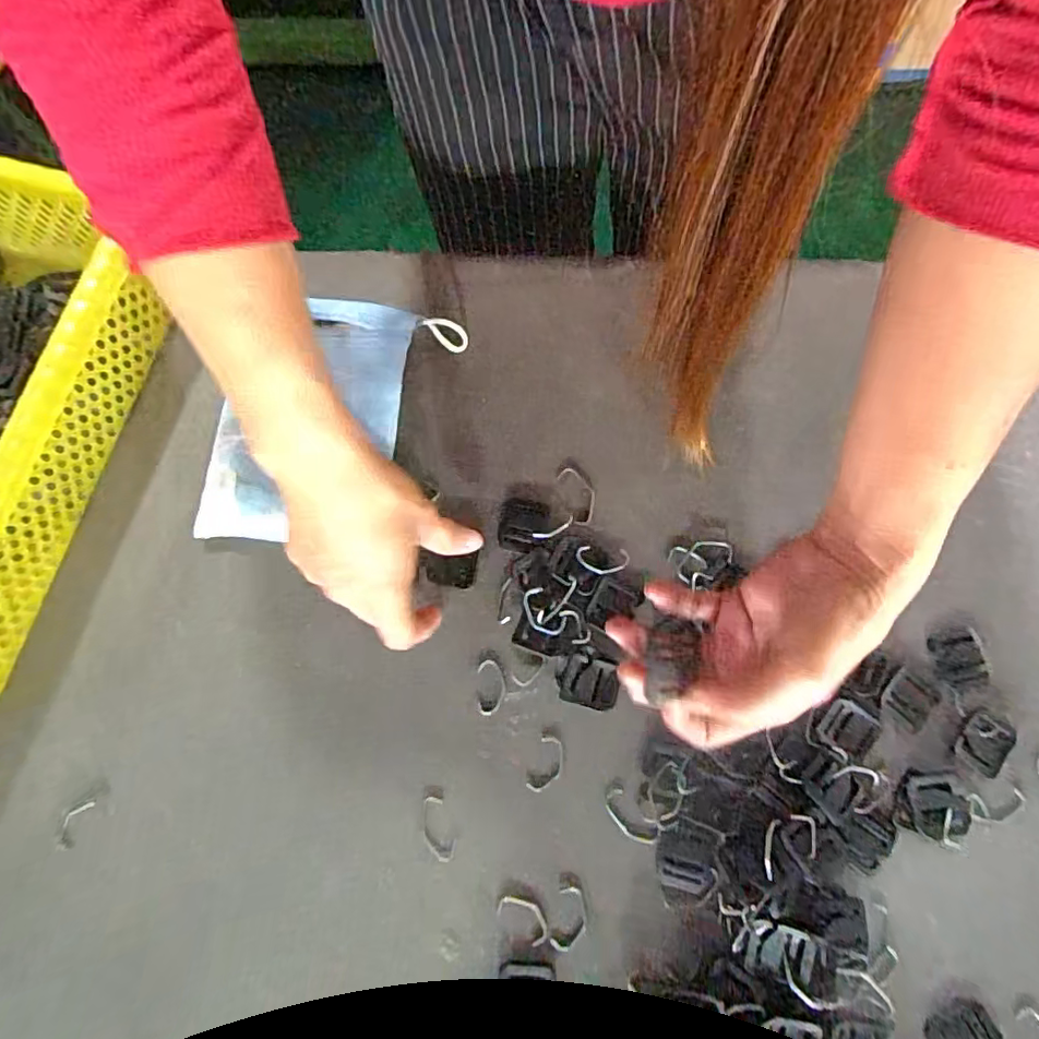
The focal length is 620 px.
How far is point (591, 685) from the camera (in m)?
0.370
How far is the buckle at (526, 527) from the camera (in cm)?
39.9
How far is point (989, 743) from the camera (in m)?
0.361
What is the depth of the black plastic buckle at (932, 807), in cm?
35.3
